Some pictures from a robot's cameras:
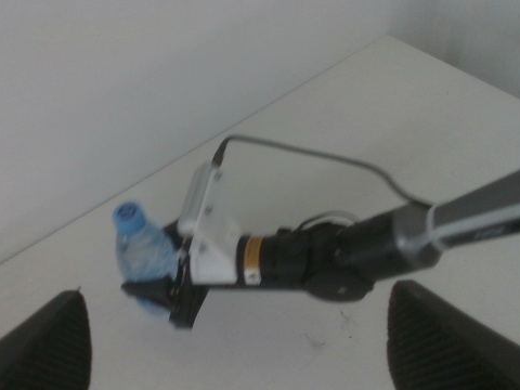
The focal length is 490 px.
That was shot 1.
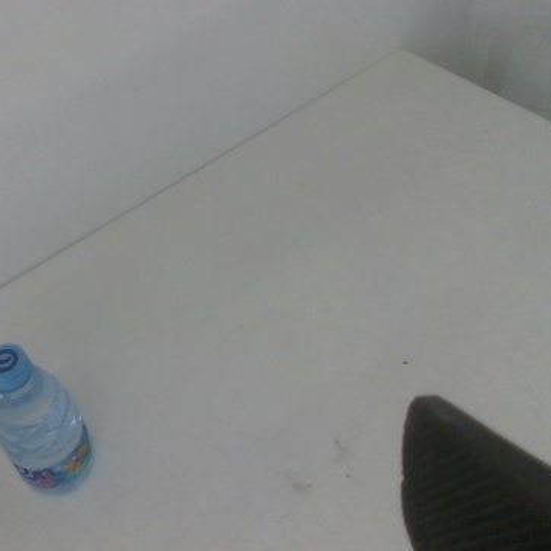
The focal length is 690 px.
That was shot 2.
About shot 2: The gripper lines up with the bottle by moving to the left.
